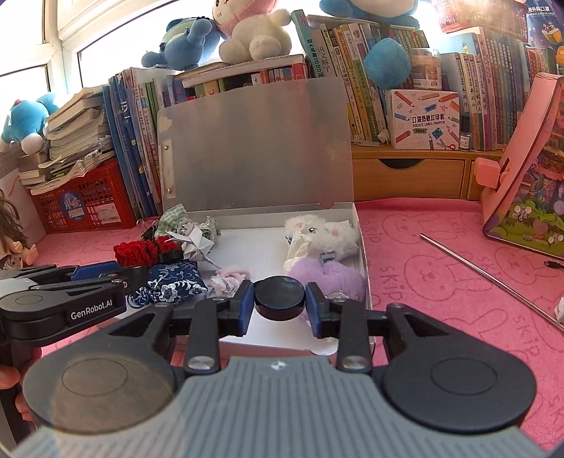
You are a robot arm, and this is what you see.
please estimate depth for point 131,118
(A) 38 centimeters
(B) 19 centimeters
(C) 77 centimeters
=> (A)
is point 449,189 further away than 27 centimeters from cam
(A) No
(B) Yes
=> (B)
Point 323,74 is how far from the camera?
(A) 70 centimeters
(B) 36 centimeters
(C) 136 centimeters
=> (B)
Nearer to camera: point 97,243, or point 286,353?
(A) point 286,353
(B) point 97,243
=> (A)
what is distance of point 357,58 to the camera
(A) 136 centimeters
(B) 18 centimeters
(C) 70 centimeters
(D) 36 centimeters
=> (D)
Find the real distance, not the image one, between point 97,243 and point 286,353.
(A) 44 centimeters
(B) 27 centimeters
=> (A)
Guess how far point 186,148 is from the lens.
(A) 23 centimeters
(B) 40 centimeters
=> (B)
